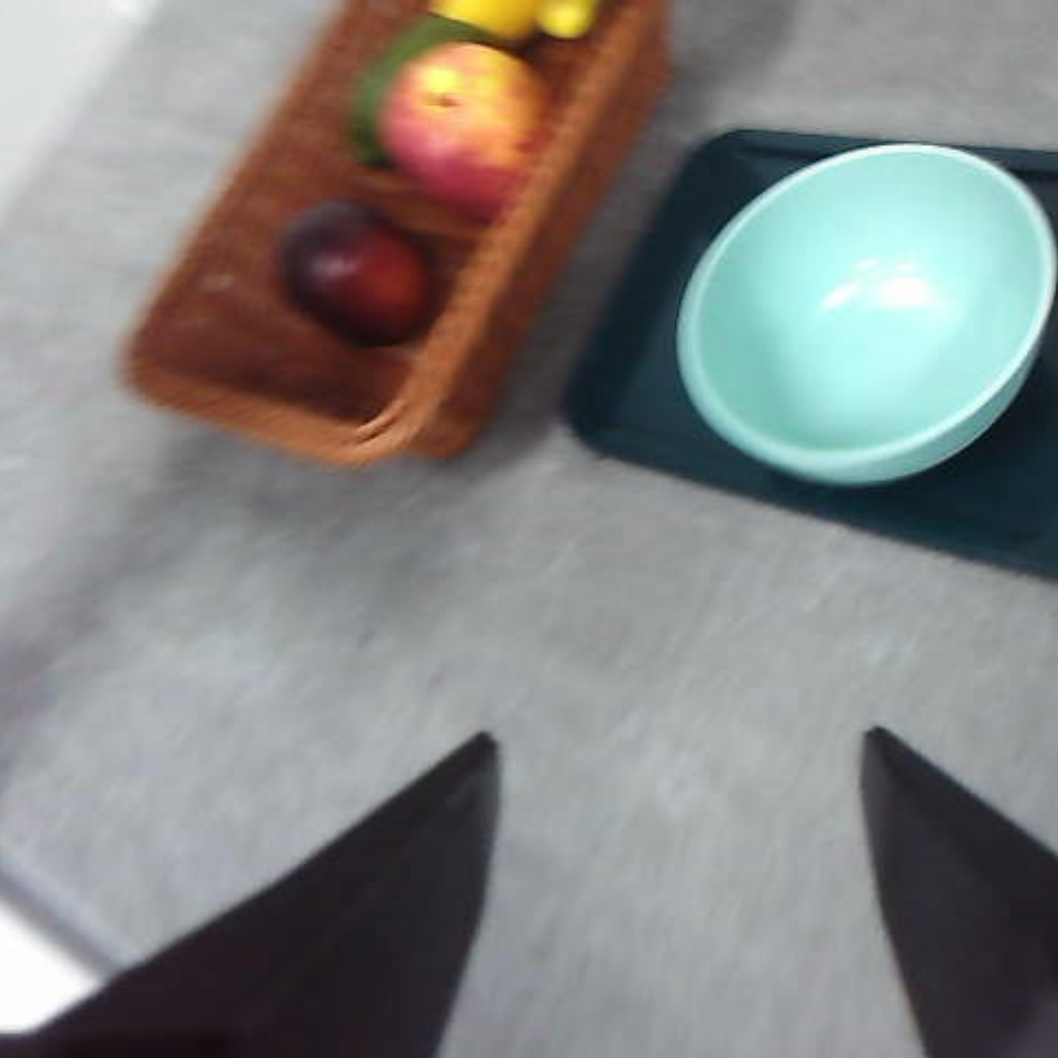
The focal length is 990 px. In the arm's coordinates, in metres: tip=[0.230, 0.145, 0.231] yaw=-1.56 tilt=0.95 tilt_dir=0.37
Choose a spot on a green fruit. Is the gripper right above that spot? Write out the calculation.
Green fruit: at (391, 67)
Where the gripper would land: (980, 940)
Error right in the image ≈ -0.202 m
Error up in the image ≈ 0.374 m
Image right, in the arm's axes = (cos(yaw), sin(yaw)) = (cos(-1.56), sin(-1.56)) = (0.011, -1.000)
Image up, in the arm's axes = (-sin(yaw), cos(yaw)) = (1.000, 0.011)
Move = error right × image right + error up × image up = -0.202 × (0.011, -1.000) + 0.374 × (1.000, 0.011) = (0.372, 0.206) m
New position = tip + move = (0.230, 0.145) + (0.372, 0.206) = (0.602, 0.351) m
Length of the move = √(0.372² + 0.206²) = 0.425 m
Lined up (within 0.02 m)? 0.425 ≥ 0.02, so no
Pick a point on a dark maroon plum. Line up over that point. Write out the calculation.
Dark maroon plum: at (360, 274)
Where the gripper would land: (980, 940)
Error right in the image ≈ -0.213 m
Error up in the image ≈ 0.266 m
Image right, in the arm's axes = (cos(yaw), sin(yaw)) = (cos(-1.56), sin(-1.56)) = (0.011, -1.000)
Image up, in the arm's axes = (-sin(yaw), cos(yaw)) = (1.000, 0.011)
Move = error right × image right + error up × image up = -0.213 × (0.011, -1.000) + 0.266 × (1.000, 0.011) = (0.264, 0.216) m
New position = tip + move = (0.230, 0.145) + (0.264, 0.216) = (0.494, 0.361) m
Length of the move = √(0.264² + 0.216²) = 0.341 m
Already lined up (within 0.02 m)? 0.341 ≥ 0.02, so no
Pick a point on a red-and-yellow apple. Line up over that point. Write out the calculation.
Red-and-yellow apple: at (461, 122)
Where the gripper would land: (980, 940)
Error right in the image ≈ -0.159 m
Error up in the image ≈ 0.321 m
Image right, in the arm's axes = (cos(yaw), sin(yaw)) = (cos(-1.56), sin(-1.56)) = (0.011, -1.000)
Image up, in the arm's axes = (-sin(yaw), cos(yaw)) = (1.000, 0.011)
Move = error right × image right + error up × image up = -0.159 × (0.011, -1.000) + 0.321 × (1.000, 0.011) = (0.319, 0.163) m
New position = tip + move = (0.230, 0.145) + (0.319, 0.163) = (0.549, 0.308) m
Length of the move = √(0.319² + 0.163²) = 0.358 m
Already lined up (within 0.02 m)? 0.358 ≥ 0.02, so no
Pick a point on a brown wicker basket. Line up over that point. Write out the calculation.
Brown wicker basket: at (263, 375)
Where the gripper would land: (980, 940)
Error right in the image ≈ -0.309 m
Error up in the image ≈ 0.269 m
Image right, in the arm's axes = (cos(yaw), sin(yaw)) = (cos(-1.56), sin(-1.56)) = (0.011, -1.000)
Image up, in the arm's axes = (-sin(yaw), cos(yaw)) = (1.000, 0.011)
Move = error right × image right + error up × image up = -0.309 × (0.011, -1.000) + 0.269 × (1.000, 0.011) = (0.266, 0.312) m
New position = tip + move = (0.230, 0.145) + (0.266, 0.312) = (0.496, 0.457) m
Length of the move = √(0.266² + 0.312²) = 0.410 m
Already lined up (within 0.02 m)? 0.410 ≥ 0.02, so no
